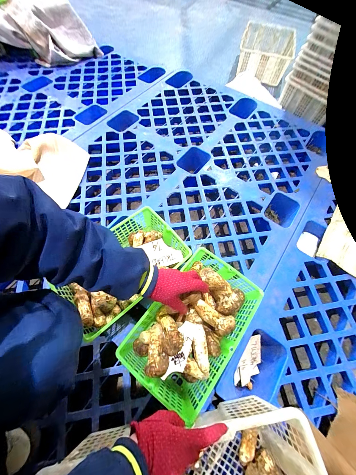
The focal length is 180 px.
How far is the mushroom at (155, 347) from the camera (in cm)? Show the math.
Edges: (160, 324), (154, 377)
Real size ≈ 12.6 cm
Apparent size = √((160 - 154)² + (377 - 324)²) = 53 px
Depth = focal length × real size / apparent size = 180 × 12.6 / 53 = 42.8 cm
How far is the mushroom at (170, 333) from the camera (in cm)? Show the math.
Edges: (165, 314), (173, 355)
Real size ≈ 10.2 cm
Apparent size = √((173 - 165)² + (355 - 314)²) = 42 px
Depth = focal length × real size / apparent size = 180 × 10.2 / 42 = 43.7 cm
